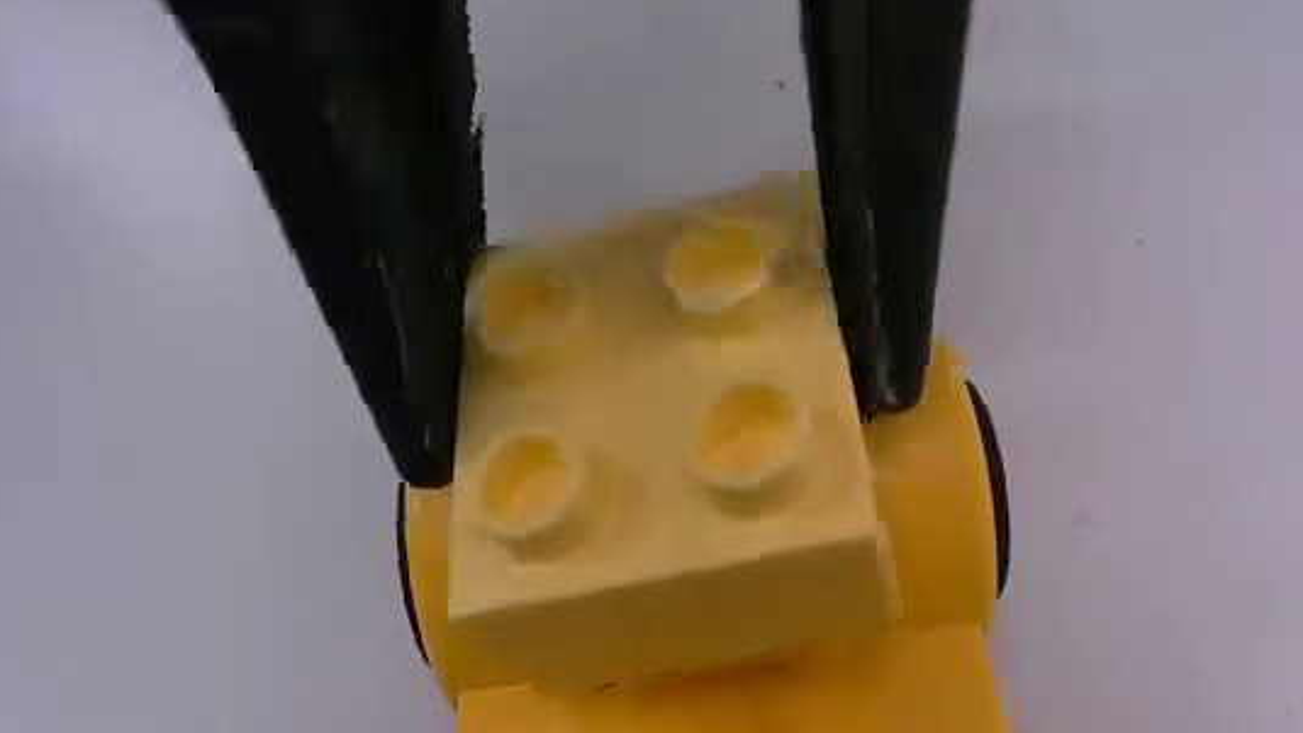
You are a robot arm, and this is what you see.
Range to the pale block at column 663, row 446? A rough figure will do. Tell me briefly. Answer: Measured from the camera, the pale block at column 663, row 446 is 7 cm away.
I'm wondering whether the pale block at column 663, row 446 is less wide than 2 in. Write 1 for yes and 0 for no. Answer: 1
